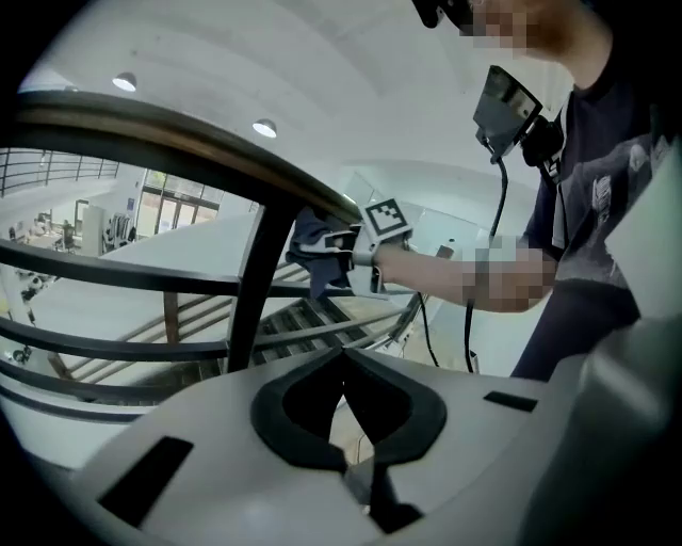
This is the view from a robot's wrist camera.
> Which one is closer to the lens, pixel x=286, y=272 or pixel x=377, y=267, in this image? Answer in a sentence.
The nearer one is pixel x=377, y=267.
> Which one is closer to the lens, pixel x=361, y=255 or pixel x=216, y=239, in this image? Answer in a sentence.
The nearer one is pixel x=361, y=255.
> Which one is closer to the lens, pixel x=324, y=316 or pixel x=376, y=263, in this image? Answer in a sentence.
The nearer one is pixel x=376, y=263.
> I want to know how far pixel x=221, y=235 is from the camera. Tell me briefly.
Roughly 1.34 m from the viewpoint.
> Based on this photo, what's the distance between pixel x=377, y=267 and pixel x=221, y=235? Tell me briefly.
Just about 1.69 m.
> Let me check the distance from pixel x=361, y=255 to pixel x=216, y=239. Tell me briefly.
Around 1.68 m.
